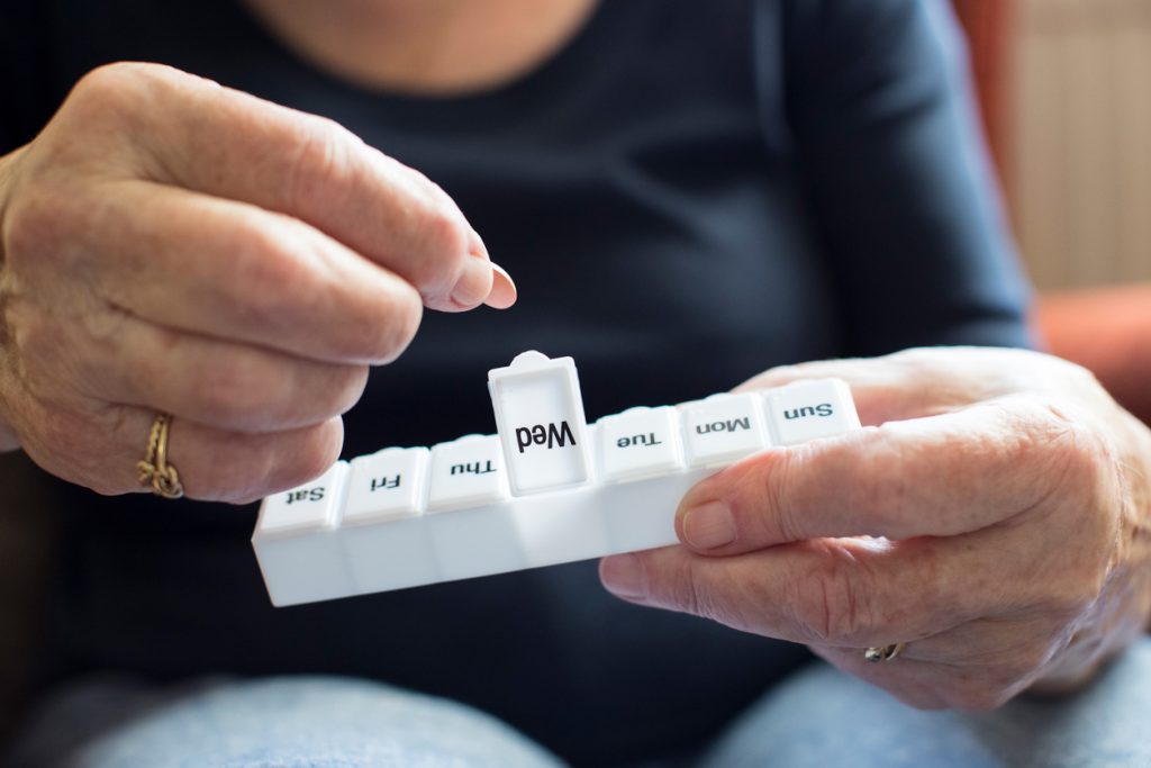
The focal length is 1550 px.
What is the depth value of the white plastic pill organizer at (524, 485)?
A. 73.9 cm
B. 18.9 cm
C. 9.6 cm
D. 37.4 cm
D

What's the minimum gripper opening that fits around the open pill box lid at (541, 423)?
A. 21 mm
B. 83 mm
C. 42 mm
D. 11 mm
A

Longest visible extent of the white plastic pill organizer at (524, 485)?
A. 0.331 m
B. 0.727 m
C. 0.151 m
C

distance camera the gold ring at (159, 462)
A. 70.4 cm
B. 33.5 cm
B

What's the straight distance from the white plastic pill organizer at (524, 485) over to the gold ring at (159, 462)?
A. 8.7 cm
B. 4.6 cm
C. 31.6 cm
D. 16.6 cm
A

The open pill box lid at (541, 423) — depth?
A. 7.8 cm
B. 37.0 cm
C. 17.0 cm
B

